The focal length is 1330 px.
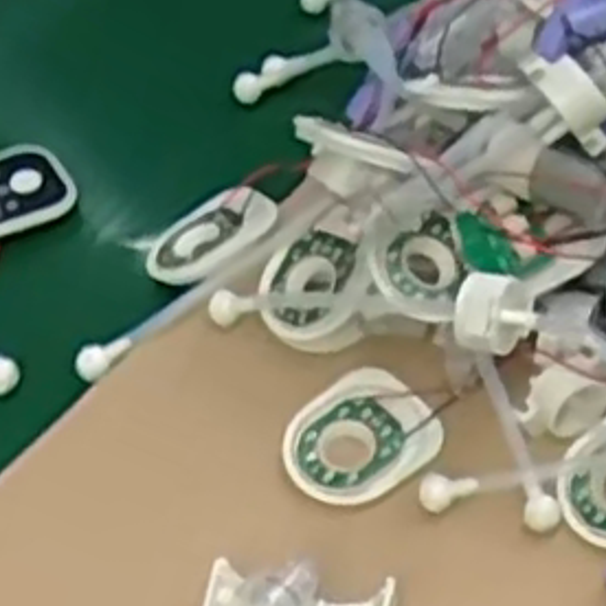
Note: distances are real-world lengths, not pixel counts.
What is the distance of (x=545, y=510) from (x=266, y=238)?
0.163m

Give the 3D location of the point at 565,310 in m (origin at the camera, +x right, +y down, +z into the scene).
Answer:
(0.099, 0.003, 0.499)

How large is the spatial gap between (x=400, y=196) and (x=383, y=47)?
9.3 cm

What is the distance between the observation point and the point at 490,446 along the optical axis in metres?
0.509

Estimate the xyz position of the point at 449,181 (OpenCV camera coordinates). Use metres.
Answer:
(0.053, -0.044, 0.476)

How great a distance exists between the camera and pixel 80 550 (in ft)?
1.583

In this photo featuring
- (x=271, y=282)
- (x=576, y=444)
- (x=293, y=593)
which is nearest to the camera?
(x=293, y=593)

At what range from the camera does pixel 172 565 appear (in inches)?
19.21

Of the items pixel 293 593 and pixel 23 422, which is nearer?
pixel 293 593

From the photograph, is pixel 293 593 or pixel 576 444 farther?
pixel 576 444

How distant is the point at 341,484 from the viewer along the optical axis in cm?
49.7

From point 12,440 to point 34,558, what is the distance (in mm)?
77

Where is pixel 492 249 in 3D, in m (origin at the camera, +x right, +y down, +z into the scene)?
(0.071, -0.020, 0.491)

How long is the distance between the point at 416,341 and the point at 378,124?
0.108 m

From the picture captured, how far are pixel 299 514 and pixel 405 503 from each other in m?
0.039

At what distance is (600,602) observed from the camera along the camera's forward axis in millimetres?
457

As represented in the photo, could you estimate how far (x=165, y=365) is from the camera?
1.736 feet

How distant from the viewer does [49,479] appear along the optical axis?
493 millimetres

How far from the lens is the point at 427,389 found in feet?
1.703

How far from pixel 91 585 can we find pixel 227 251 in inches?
5.91

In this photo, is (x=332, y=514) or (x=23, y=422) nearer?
(x=332, y=514)

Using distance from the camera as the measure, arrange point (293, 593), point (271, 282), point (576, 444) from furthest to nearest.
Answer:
point (271, 282), point (576, 444), point (293, 593)

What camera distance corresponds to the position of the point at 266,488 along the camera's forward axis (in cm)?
50.1
